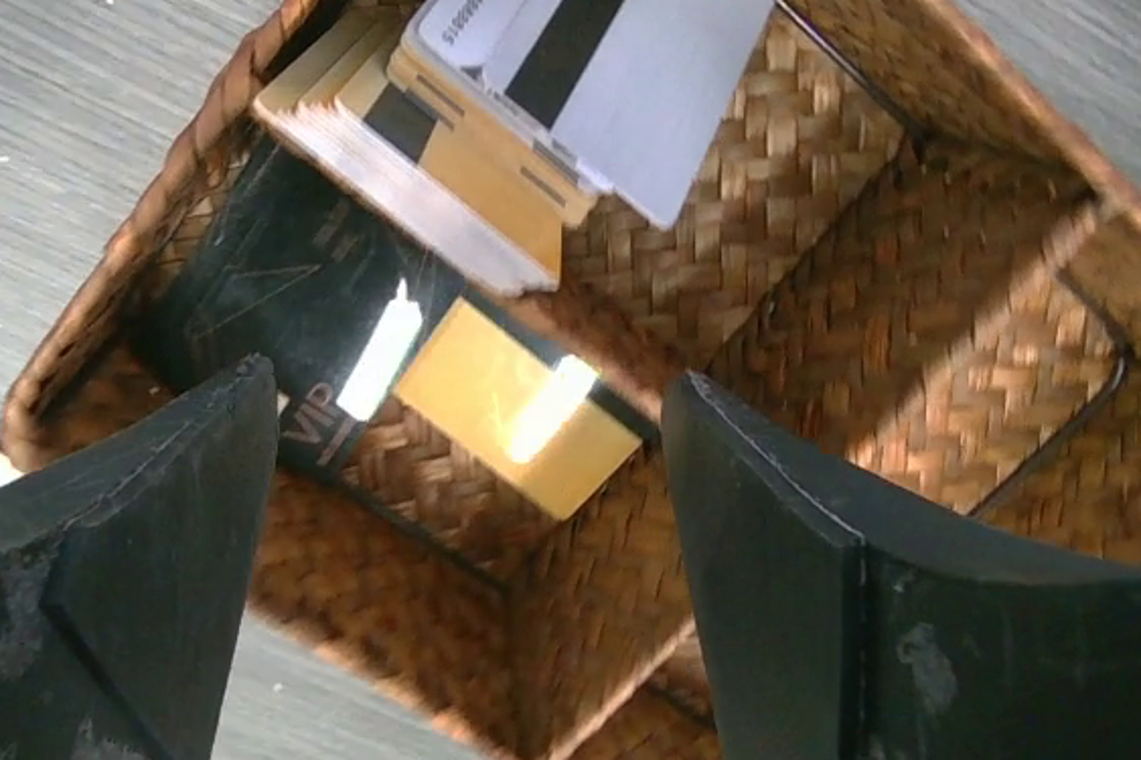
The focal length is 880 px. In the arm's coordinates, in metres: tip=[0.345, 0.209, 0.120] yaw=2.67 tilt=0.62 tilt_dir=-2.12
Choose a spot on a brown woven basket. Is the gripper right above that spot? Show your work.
Brown woven basket: at (919, 276)
Where the gripper would land: (454, 241)
Offset right in the picture ~ 0.109 m
Offset up in the picture ~ 0.002 m
Picture right, in the arm's axes = (cos(yaw), sin(yaw)) = (cos(2.67), sin(2.67)) = (-0.891, 0.454)
Picture up, in the arm's axes = (-sin(yaw), cos(yaw)) = (-0.454, -0.891)
Move = offset right * picture right + offset up * picture up = 0.109 * (-0.891, 0.454) + 0.002 * (-0.454, -0.891) = (-0.098, 0.048) m
Target = tip + move = (0.345, 0.209) + (-0.098, 0.048) = (0.247, 0.257) m
Length of the move = sqrt((-0.098)**2 + 0.048**2) = 0.109 m
Lined up (within 0.02 m)? 0.109 >= 0.02, so no
